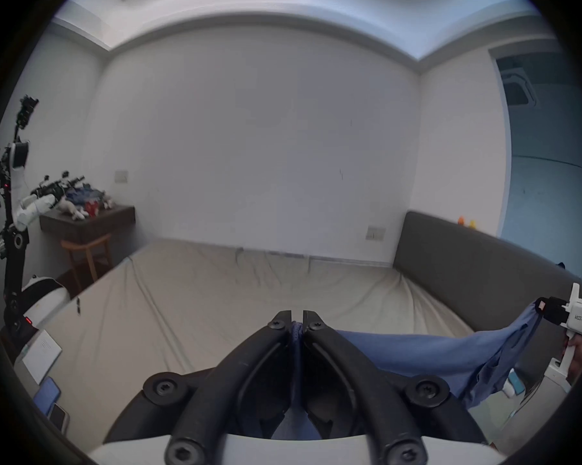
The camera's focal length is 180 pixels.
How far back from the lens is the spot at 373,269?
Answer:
1.32 meters
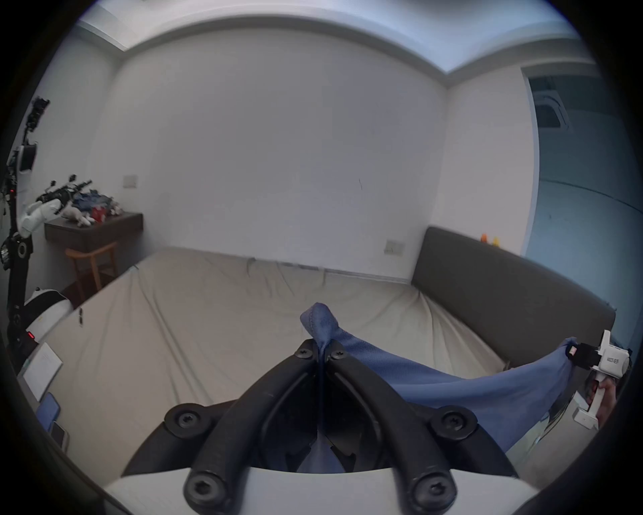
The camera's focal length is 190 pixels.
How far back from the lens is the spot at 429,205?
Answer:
1.35 meters
